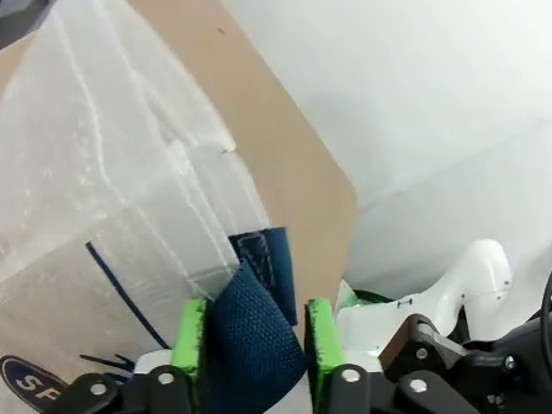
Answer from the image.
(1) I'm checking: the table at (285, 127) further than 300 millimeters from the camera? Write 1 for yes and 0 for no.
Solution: 1
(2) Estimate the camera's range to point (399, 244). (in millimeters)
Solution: around 1970 millimeters
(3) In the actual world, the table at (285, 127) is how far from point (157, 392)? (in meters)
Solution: around 0.743 meters
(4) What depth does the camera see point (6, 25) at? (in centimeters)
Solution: around 127.1 centimeters
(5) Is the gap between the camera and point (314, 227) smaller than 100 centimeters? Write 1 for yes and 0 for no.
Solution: 1
